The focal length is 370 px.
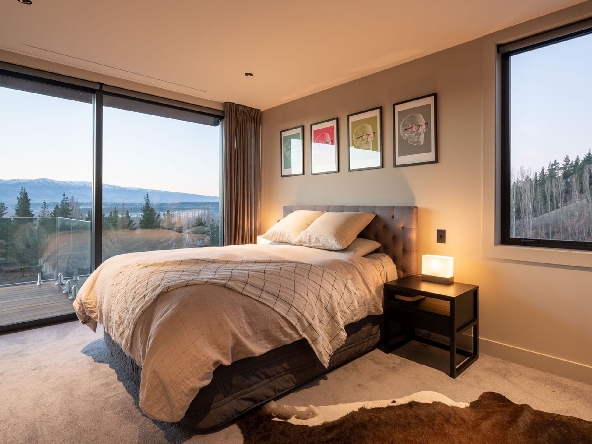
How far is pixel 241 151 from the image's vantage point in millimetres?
4713

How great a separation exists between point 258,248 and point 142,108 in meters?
2.20

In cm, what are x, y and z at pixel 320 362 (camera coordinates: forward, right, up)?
(223, 15, -87)

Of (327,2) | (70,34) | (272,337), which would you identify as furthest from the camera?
(70,34)

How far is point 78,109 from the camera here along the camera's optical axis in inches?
147

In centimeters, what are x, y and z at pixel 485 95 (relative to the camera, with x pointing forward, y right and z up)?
(282, 143, 94)

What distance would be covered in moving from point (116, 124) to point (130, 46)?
43.5 inches

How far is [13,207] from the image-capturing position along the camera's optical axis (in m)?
3.38

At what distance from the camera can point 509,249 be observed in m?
2.69

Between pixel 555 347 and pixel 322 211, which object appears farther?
pixel 322 211

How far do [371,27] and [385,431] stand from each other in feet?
8.69

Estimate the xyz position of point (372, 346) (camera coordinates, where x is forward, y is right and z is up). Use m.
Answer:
(2.84, 0.60, -0.98)

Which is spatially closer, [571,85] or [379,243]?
[571,85]

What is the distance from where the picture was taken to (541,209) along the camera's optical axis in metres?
2.64

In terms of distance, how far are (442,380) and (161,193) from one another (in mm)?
3455

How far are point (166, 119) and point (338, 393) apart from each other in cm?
358

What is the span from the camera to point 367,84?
3.66 m

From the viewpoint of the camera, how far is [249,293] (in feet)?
6.43

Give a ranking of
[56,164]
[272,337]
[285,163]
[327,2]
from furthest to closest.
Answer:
[285,163], [56,164], [327,2], [272,337]

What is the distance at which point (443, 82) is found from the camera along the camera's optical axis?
10.1ft

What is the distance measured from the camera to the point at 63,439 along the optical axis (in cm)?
173

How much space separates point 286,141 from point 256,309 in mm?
2993

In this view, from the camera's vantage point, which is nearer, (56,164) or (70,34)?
(70,34)
